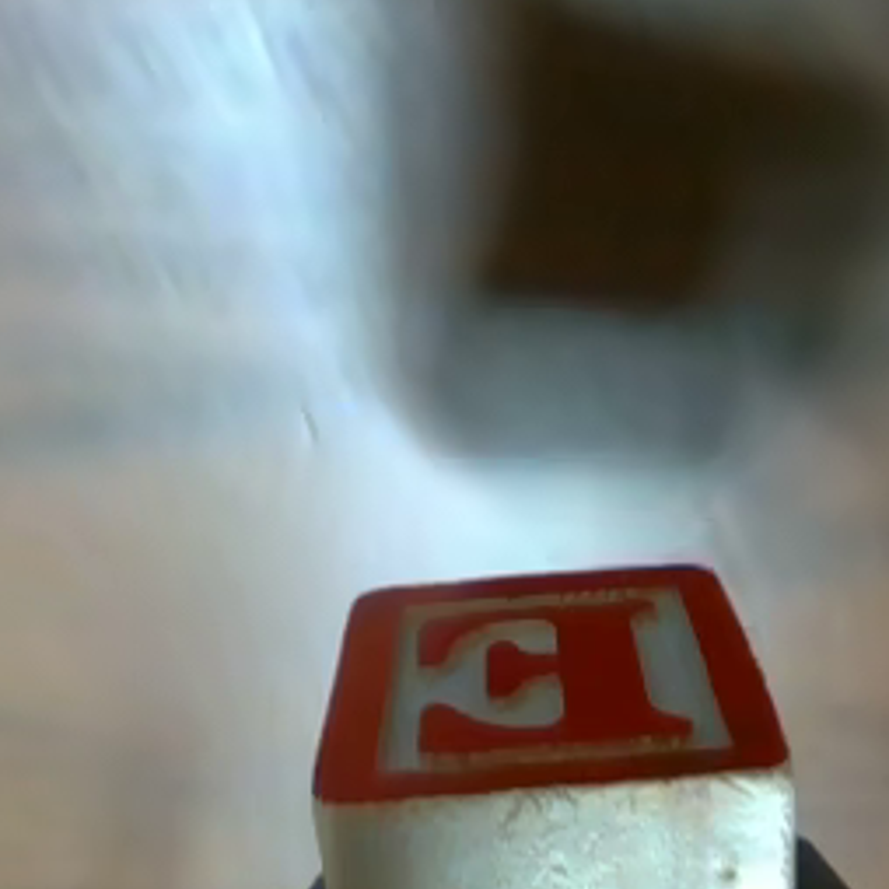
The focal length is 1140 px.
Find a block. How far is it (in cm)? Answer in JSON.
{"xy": [551, 775], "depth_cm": 7.0}
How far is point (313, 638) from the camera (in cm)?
13.8
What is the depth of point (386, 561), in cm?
12.4
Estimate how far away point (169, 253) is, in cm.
8.9
